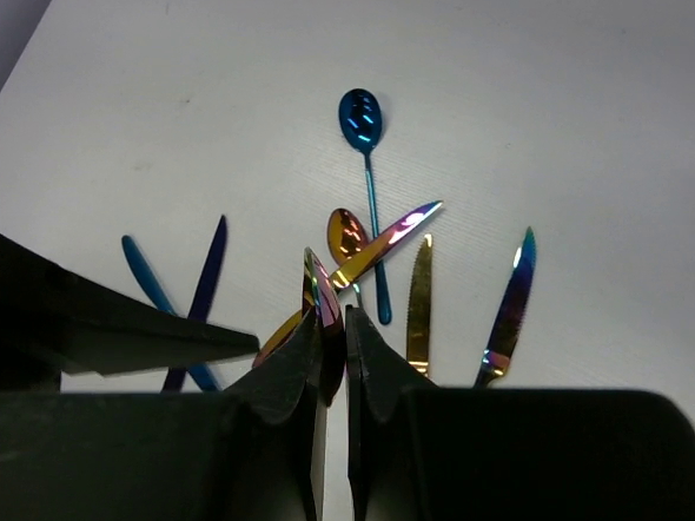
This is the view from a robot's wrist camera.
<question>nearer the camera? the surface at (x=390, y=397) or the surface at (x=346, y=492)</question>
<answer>surface at (x=390, y=397)</answer>
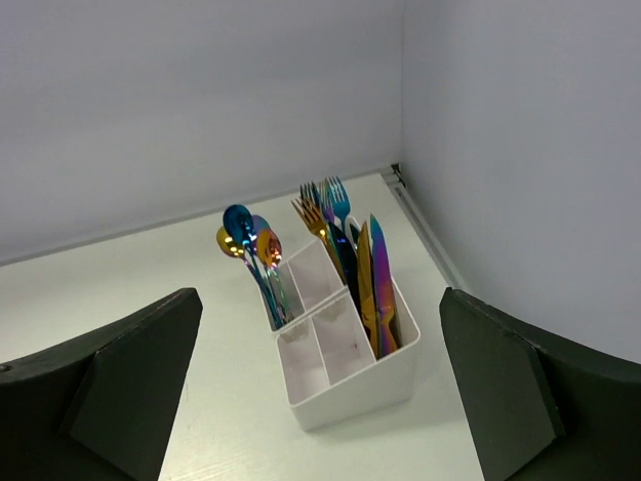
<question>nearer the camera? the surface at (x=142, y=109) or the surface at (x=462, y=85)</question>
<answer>surface at (x=462, y=85)</answer>
